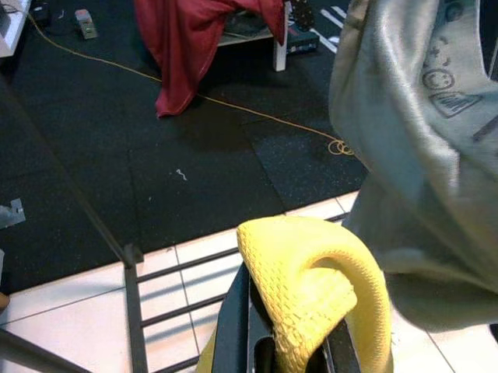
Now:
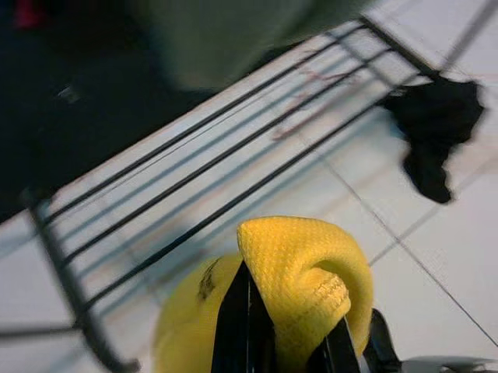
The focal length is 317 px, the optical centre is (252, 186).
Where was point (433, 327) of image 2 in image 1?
out of view
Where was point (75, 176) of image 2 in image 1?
[165, 246]
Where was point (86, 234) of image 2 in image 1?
[160, 303]
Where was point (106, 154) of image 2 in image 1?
[197, 233]
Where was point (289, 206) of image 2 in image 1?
hidden
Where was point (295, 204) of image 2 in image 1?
hidden
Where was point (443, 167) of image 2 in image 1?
out of view
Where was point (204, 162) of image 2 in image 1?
hidden
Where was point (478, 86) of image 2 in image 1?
out of view
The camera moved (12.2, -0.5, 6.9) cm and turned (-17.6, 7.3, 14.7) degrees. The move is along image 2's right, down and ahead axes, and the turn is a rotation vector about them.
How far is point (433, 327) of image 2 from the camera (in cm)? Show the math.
In image 1: out of view, so can't triangulate
Depth ≈ 69.7 cm
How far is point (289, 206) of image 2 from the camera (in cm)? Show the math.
In image 1: hidden, so can't triangulate
Depth ≈ 80.6 cm
